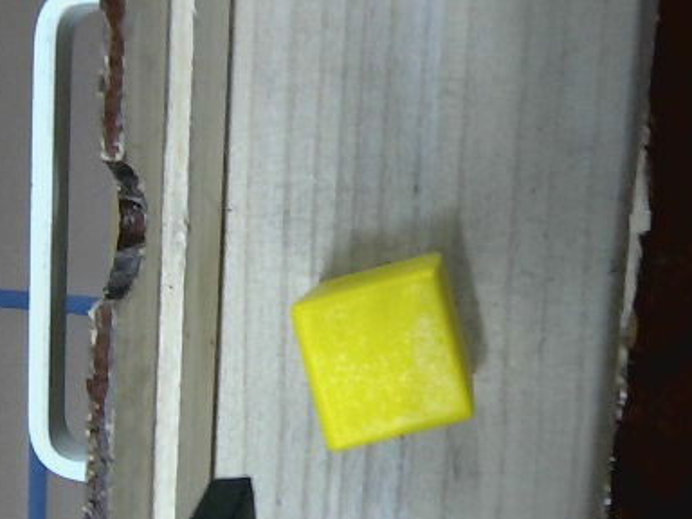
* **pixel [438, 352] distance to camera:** 10.4 inches.
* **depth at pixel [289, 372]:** 12.7 inches.
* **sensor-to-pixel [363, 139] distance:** 12.0 inches.
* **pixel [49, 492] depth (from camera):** 18.7 inches.
